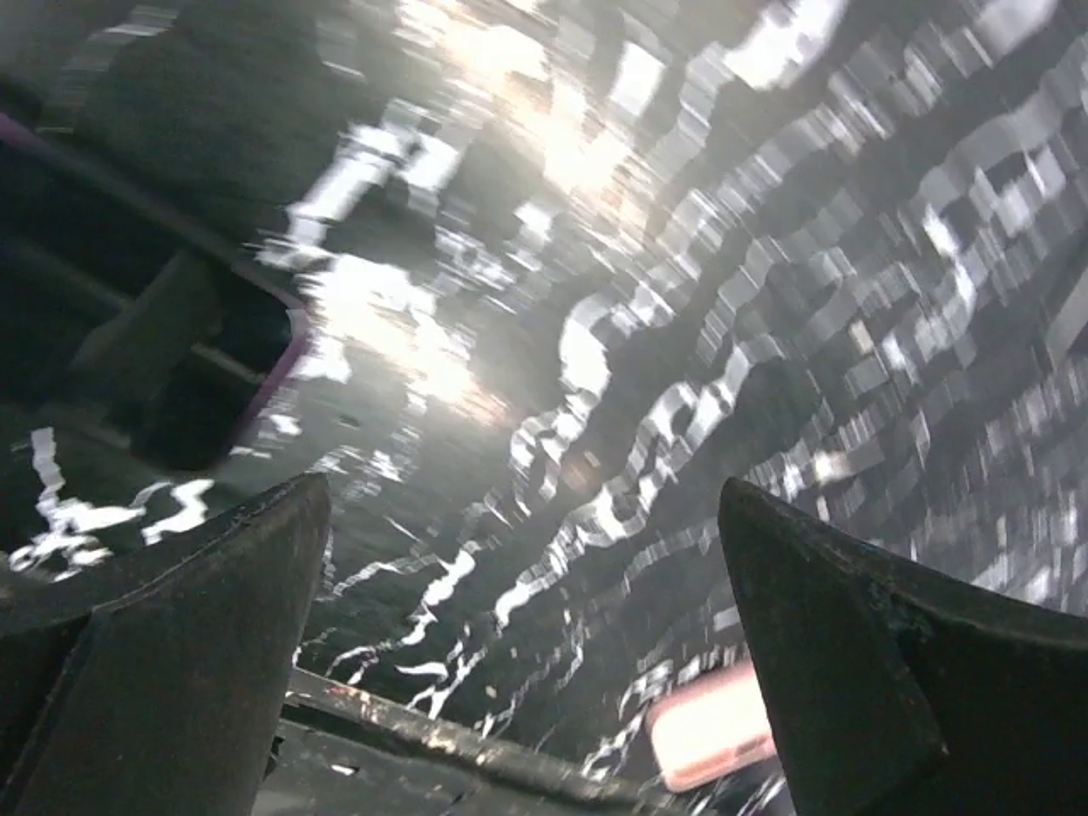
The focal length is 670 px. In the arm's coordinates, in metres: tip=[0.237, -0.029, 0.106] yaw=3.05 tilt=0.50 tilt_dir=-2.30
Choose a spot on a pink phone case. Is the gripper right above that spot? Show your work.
Pink phone case: at (708, 730)
Going straight down, the gripper lands at: (442, 349)
Error right in the image ≈ 0.140 m
Error up in the image ≈ -0.248 m
Image right, in the arm's axes = (cos(yaw), sin(yaw)) = (cos(3.05), sin(3.05)) = (-0.996, 0.091)
Image up, in the arm's axes = (-sin(yaw), cos(yaw)) = (-0.091, -0.996)
Move = error right * image right + error up * image up = 0.140 * (-0.996, 0.091) + (-0.248) * (-0.091, -0.996) = (-0.117, 0.260) m
Goal = tip + move = (0.237, -0.029) + (-0.117, 0.260) = (0.120, 0.231) m
Distance to move = sqrt((-0.117)^2 + 0.260^2) = 0.285 m
Lined up (within 0.02 m)? 0.285 >= 0.02, so no
